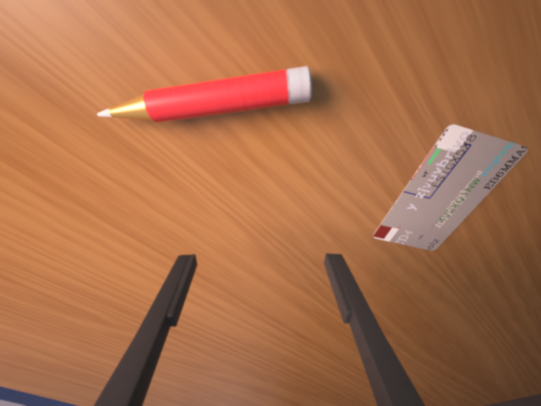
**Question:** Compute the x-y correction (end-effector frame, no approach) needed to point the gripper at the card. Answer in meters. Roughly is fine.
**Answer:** right: 0.12 and up: 0.02

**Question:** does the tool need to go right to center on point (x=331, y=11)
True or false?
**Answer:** True

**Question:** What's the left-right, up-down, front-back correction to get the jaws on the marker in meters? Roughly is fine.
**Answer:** left: 0.02, up: 0.08 and forward: 0.03

